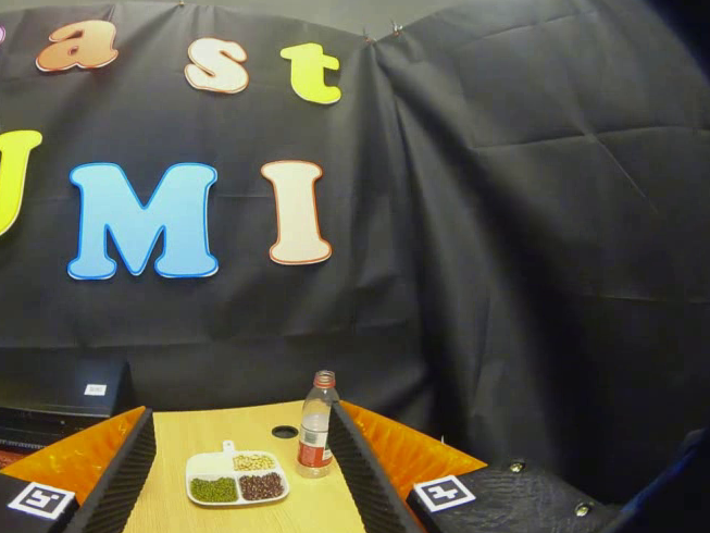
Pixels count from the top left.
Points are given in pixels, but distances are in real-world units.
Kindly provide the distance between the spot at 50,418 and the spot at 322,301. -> 26.2 in
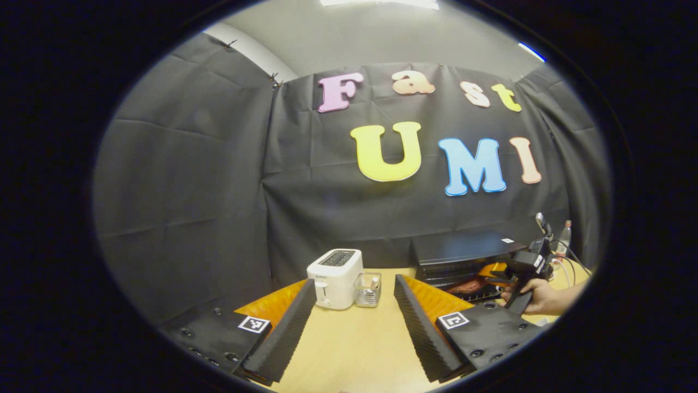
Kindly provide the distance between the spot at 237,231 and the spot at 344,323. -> 23.4 in
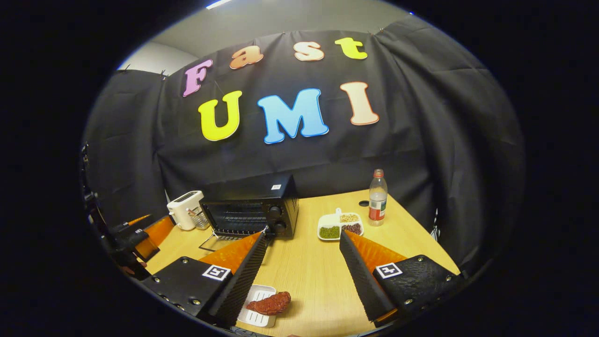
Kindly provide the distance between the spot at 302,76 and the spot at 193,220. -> 40.2 in
